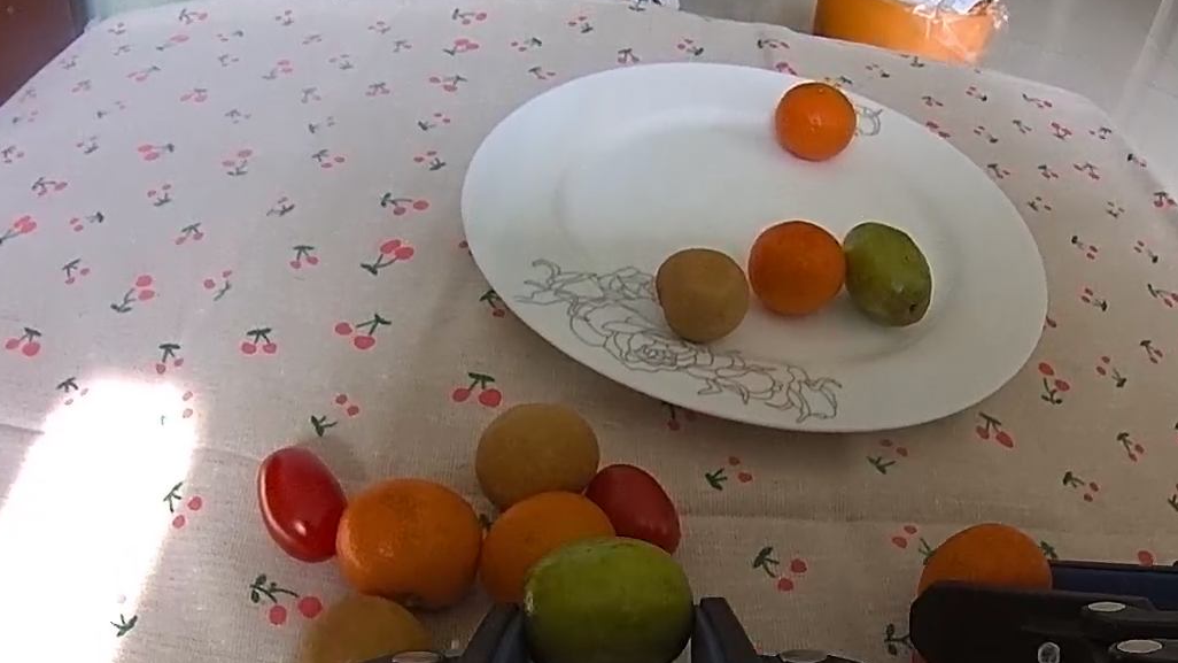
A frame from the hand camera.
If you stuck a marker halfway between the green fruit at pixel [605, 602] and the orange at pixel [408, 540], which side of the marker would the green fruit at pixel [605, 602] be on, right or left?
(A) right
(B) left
A
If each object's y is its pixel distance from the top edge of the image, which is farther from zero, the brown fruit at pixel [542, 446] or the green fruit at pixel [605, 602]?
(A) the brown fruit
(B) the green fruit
B
